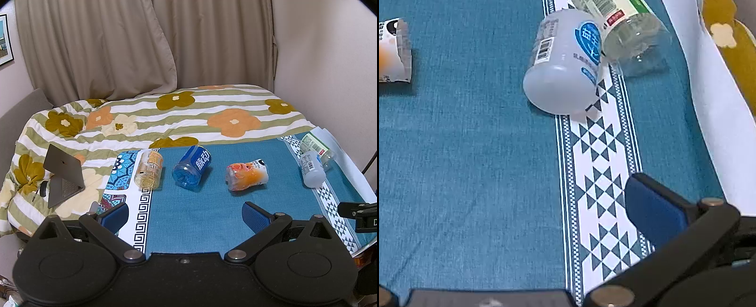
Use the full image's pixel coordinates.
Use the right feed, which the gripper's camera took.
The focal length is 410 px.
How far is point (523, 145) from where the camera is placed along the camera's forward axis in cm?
34.3

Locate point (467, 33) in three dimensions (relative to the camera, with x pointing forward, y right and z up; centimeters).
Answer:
(39.3, -10.0, 12.0)

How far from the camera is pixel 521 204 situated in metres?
0.32

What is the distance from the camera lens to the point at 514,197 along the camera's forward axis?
0.32 metres

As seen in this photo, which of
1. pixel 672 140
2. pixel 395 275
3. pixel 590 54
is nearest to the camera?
pixel 395 275

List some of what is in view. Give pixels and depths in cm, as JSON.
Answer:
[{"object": "white cup", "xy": [564, 60], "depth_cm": 31.6}, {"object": "teal cloth", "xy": [462, 126], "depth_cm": 34.3}, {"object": "green-labelled cup", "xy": [616, 18], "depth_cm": 35.5}]

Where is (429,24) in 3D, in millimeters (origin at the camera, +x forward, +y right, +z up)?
(392, -141, 131)

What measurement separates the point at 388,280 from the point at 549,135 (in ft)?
0.58

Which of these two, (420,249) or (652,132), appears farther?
(652,132)

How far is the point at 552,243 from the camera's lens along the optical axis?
30.6 cm

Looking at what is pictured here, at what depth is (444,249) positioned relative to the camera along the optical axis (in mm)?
291

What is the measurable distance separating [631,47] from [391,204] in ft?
0.82

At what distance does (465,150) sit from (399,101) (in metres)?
0.08

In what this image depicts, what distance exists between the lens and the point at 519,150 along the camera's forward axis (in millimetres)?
340

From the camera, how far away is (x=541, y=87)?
330 millimetres

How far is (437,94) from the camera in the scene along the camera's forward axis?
0.35 m

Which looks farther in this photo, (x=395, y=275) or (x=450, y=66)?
(x=450, y=66)

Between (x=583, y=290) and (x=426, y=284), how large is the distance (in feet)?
0.37
